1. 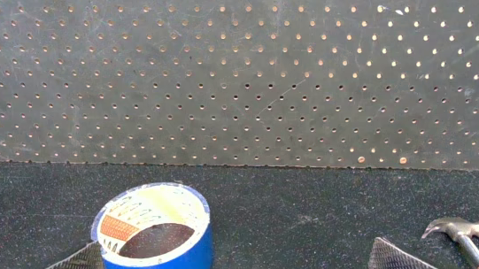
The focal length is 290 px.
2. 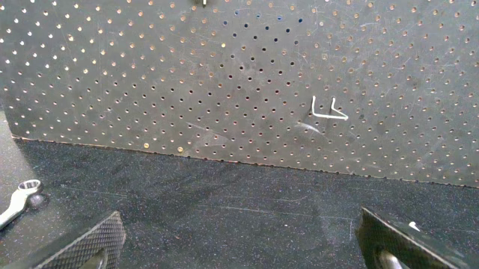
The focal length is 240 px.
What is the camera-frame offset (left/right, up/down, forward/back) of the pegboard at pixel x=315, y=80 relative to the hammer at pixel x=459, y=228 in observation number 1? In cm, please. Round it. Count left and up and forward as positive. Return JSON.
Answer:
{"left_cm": 12, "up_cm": 15, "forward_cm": 5}
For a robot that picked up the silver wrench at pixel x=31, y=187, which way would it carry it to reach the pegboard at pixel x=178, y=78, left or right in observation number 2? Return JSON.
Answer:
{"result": "right"}
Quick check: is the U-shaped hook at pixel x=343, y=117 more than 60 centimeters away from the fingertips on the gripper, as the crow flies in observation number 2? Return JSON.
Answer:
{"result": false}
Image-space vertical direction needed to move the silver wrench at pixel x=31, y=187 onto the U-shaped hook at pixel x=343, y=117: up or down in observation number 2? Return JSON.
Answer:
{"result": "up"}
